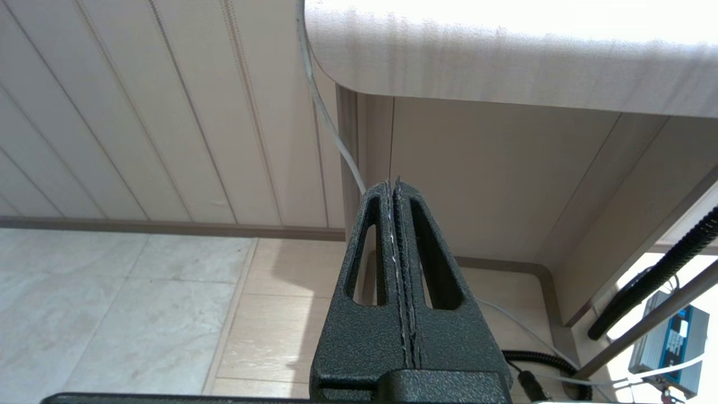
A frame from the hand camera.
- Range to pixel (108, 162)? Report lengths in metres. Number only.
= 0.894
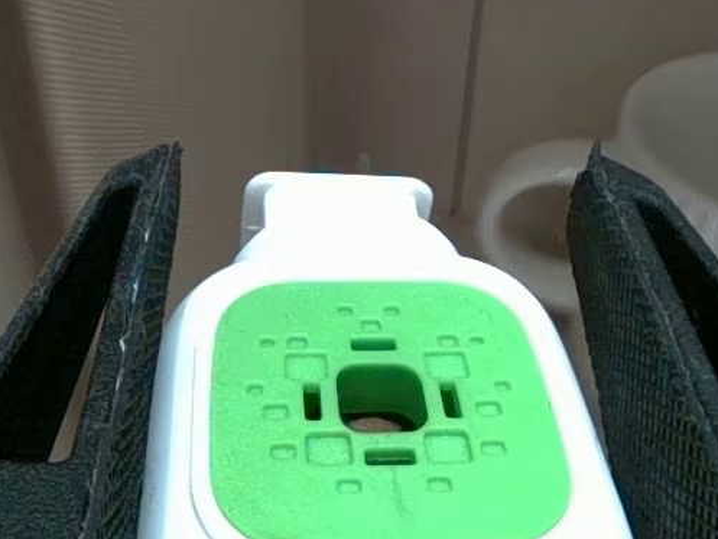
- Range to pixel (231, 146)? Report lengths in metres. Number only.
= 0.279
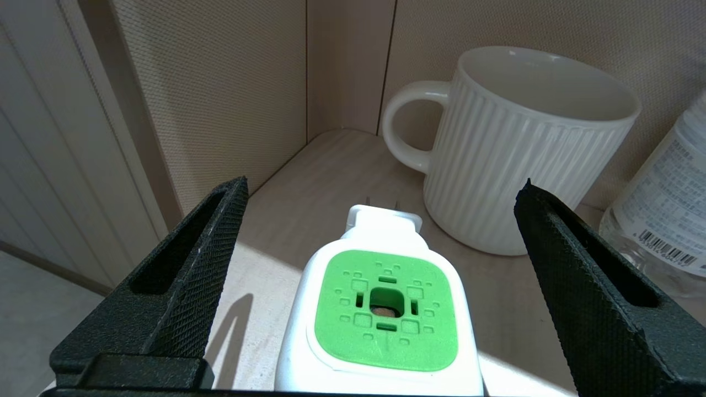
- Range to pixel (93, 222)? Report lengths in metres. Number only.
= 0.744
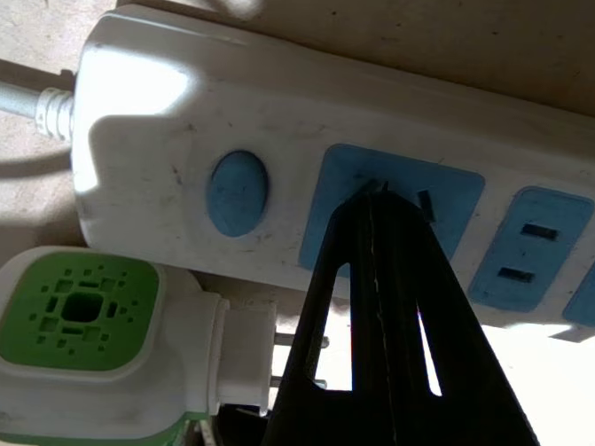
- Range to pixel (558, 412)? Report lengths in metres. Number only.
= 0.200
